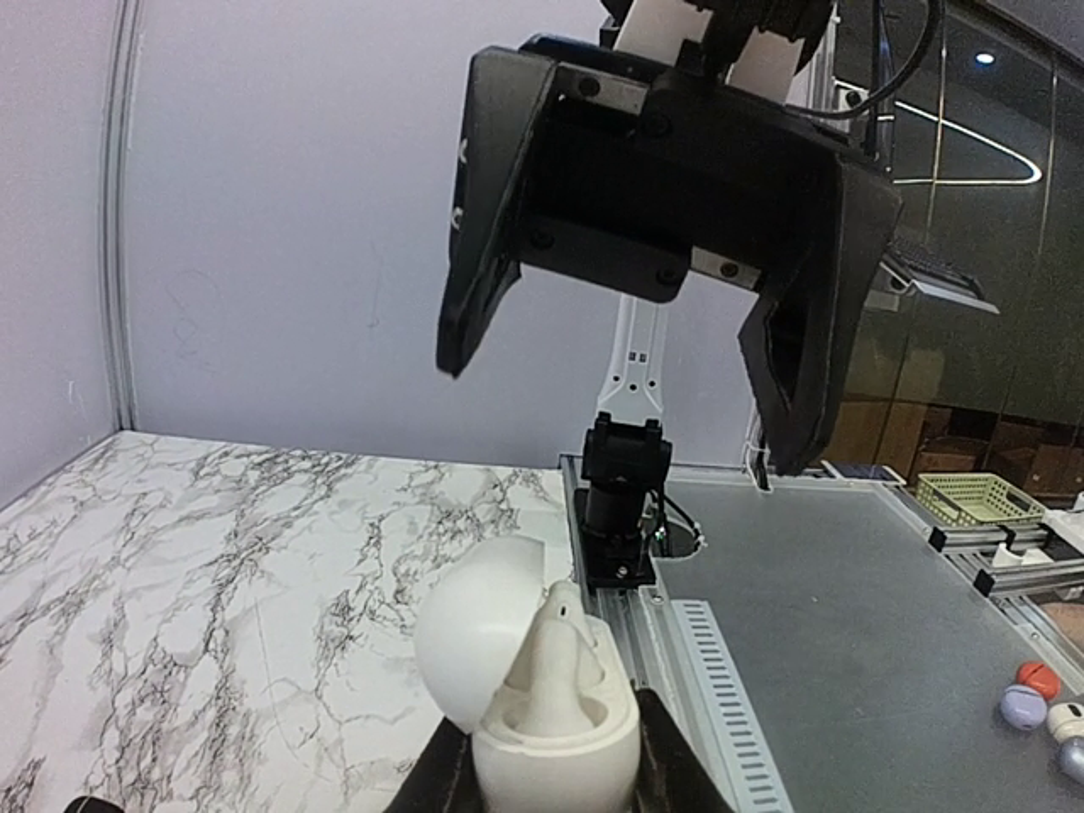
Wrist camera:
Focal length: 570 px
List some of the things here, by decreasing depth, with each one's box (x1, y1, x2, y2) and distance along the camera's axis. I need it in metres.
- green plastic basket: [916, 473, 1045, 528]; 1.052 m
- black plastic object: [437, 39, 901, 474]; 0.155 m

